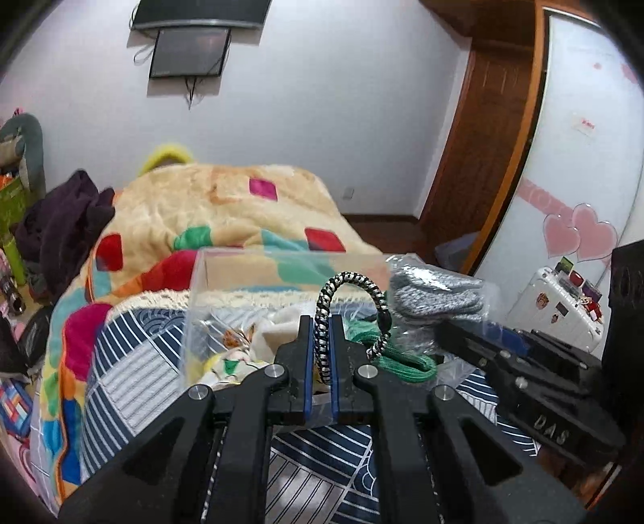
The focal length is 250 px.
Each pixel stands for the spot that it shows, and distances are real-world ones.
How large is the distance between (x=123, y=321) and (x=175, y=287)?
0.176 meters

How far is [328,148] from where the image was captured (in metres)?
1.554

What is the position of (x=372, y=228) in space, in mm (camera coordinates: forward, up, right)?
(2047, 275, 421)

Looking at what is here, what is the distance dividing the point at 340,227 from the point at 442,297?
557 mm

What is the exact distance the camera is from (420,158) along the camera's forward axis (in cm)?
196.7

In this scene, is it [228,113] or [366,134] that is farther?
[366,134]

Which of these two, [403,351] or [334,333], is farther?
[403,351]

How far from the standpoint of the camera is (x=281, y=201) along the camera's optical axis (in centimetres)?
67.7

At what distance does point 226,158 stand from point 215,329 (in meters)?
1.334

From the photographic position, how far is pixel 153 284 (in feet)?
1.207

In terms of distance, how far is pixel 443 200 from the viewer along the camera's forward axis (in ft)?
6.549

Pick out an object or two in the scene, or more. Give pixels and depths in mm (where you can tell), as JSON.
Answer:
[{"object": "white suitcase", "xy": [556, 306]}, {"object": "colourful quilt", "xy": [226, 214], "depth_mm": 551}, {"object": "green strap", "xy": [403, 363], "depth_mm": 144}, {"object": "clear plastic box", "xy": [201, 298]}]

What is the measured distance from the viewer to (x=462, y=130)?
1.671 meters

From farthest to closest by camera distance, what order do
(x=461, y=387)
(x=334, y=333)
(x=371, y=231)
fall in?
(x=371, y=231) → (x=461, y=387) → (x=334, y=333)

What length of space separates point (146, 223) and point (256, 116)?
3.480 feet

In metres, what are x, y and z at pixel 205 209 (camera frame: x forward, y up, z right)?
(0.553, 0.127, -0.286)

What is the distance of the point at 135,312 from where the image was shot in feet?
0.702

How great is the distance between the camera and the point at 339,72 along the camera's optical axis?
122.9 centimetres
